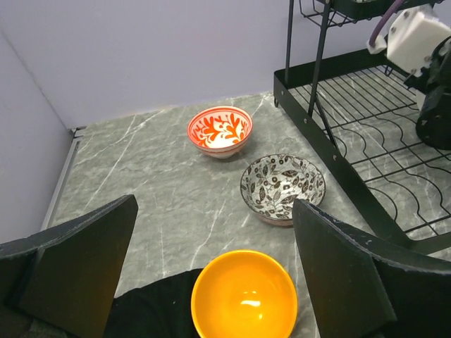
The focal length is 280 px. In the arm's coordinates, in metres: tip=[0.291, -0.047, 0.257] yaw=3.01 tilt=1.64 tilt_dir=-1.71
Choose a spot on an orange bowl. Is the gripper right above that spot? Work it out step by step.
Orange bowl: pixel (244, 297)
Going straight down, the gripper lands at: (241, 321)
Offset right in the picture ≈ 0.005 m
Offset up in the picture ≈ 0.026 m
Picture right, in the arm's axes = (cos(yaw), sin(yaw)) = (cos(3.01), sin(3.01)) = (-0.991, 0.131)
Picture up, in the arm's axes = (-sin(yaw), cos(yaw)) = (-0.131, -0.991)
Move = offset right * picture right + offset up * picture up = 0.005 * (-0.991, 0.131) + 0.026 * (-0.131, -0.991) = (-0.008, -0.025) m
Target = tip + move = (0.291, -0.047) + (-0.008, -0.025) = (0.283, -0.072) m
Length of the move = sqrt((-0.008)^2 + (-0.025)^2) = 0.026 m
Lined up (within 0.02 m)? 0.026 >= 0.02, so no
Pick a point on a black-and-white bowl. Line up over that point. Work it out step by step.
Black-and-white bowl: pixel (277, 179)
Going straight down, the gripper lands at: (241, 321)
Offset right in the picture ≈ 0.065 m
Offset up in the picture ≈ 0.203 m
Picture right, in the arm's axes = (cos(yaw), sin(yaw)) = (cos(3.01), sin(3.01)) = (-0.991, 0.131)
Picture up, in the arm's axes = (-sin(yaw), cos(yaw)) = (-0.131, -0.991)
Move = offset right * picture right + offset up * picture up = 0.065 * (-0.991, 0.131) + 0.203 * (-0.131, -0.991) = (-0.091, -0.193) m
Target = tip + move = (0.291, -0.047) + (-0.091, -0.193) = (0.200, -0.240) m
Length of the move = sqrt((-0.091)^2 + (-0.193)^2) = 0.213 m
Lined up already (within 0.02 m)? 0.213 >= 0.02, so no
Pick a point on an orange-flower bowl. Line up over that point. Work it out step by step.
Orange-flower bowl: pixel (220, 130)
Going straight down, the gripper lands at: (241, 321)
Offset right in the picture ≈ -0.030 m
Offset up in the picture ≈ 0.332 m
Picture right, in the arm's axes = (cos(yaw), sin(yaw)) = (cos(3.01), sin(3.01)) = (-0.991, 0.131)
Picture up, in the arm's axes = (-sin(yaw), cos(yaw)) = (-0.131, -0.991)
Move = offset right * picture right + offset up * picture up = -0.030 * (-0.991, 0.131) + 0.332 * (-0.131, -0.991) = (-0.014, -0.333) m
Target = tip + move = (0.291, -0.047) + (-0.014, -0.333) = (0.277, -0.380) m
Length of the move = sqrt((-0.014)^2 + (-0.333)^2) = 0.333 m
Lined up already (within 0.02 m)? 0.333 >= 0.02, so no
